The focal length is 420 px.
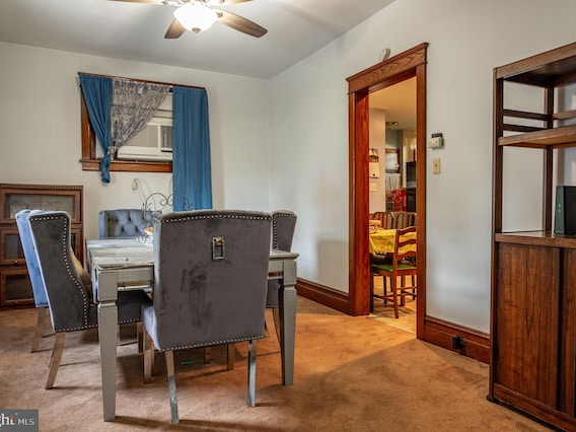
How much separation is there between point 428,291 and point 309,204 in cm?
189

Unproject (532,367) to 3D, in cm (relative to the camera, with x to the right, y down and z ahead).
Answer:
(112, 69, 191)

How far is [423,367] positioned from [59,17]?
4.03 meters

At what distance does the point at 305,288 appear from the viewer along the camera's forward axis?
4670 millimetres

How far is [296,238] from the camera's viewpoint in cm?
490

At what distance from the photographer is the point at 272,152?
5542 mm

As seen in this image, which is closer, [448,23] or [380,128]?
[448,23]

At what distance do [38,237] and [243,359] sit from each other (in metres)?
1.44

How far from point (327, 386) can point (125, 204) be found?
11.3 ft

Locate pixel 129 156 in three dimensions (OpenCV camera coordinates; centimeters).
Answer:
(-183, -68, 485)

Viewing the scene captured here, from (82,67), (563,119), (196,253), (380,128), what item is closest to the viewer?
(196,253)

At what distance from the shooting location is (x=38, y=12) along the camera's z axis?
11.8 ft

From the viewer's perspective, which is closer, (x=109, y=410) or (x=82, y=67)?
(x=109, y=410)

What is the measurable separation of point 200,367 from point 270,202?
319cm

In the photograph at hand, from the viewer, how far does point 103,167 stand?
4690 mm

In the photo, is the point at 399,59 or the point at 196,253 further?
the point at 399,59

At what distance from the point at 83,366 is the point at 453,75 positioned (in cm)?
309

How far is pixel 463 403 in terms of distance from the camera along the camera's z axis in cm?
212

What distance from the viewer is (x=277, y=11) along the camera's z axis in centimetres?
355

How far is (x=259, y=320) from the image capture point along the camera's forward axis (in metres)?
2.08

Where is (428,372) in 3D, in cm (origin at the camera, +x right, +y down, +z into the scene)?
(85, 94, 252)

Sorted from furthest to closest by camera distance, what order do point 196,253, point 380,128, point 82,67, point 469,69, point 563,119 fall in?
point 380,128
point 82,67
point 469,69
point 563,119
point 196,253

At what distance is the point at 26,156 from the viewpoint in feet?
14.5
